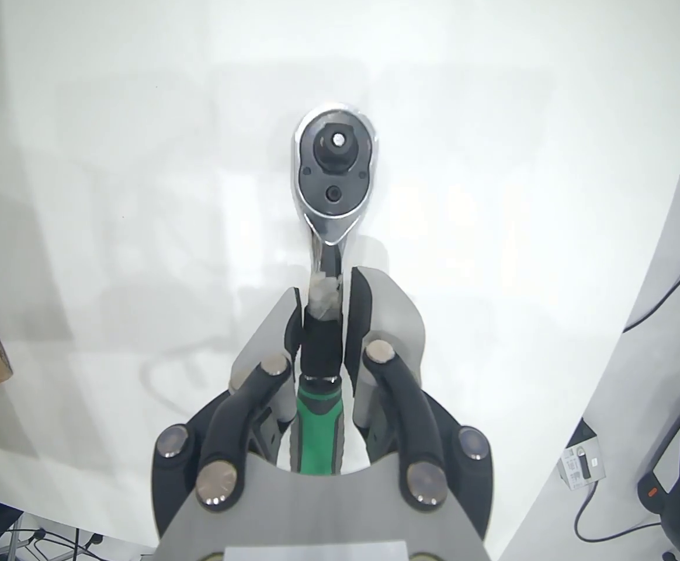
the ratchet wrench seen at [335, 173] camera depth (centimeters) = 9.4
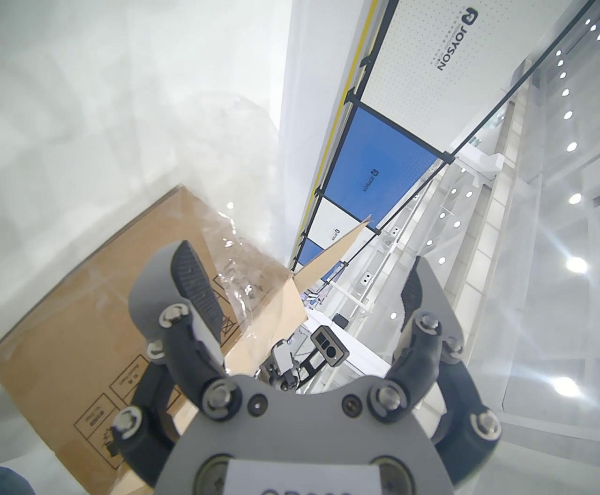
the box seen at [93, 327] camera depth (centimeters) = 18.5
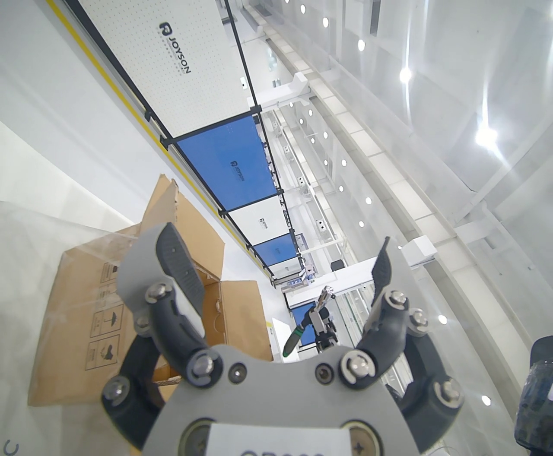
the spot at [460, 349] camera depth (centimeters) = 479.9
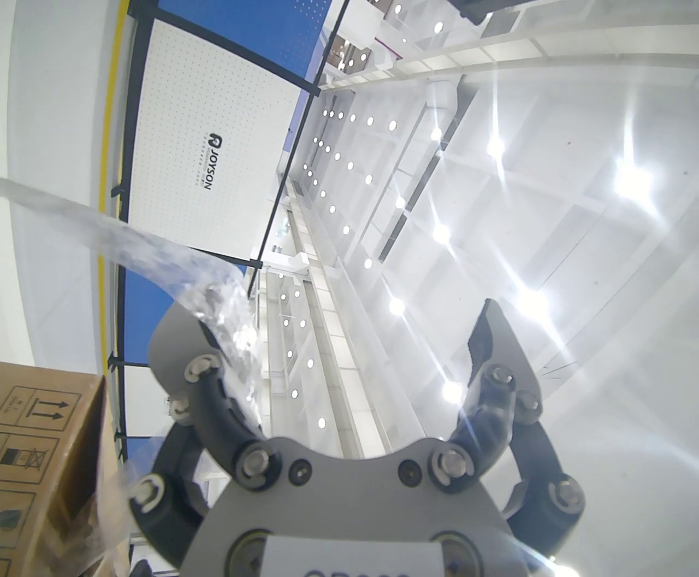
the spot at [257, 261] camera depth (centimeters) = 249.1
